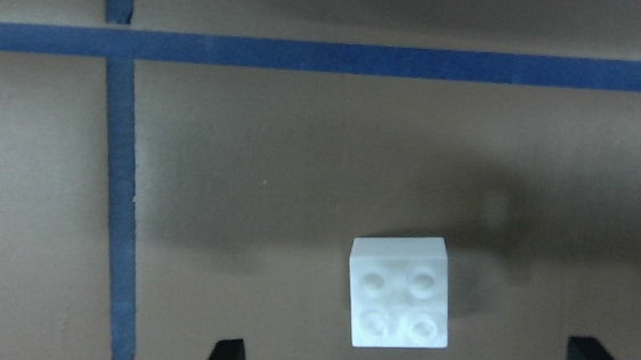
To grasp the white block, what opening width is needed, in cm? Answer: 3.1
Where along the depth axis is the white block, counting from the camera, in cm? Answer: 17.1
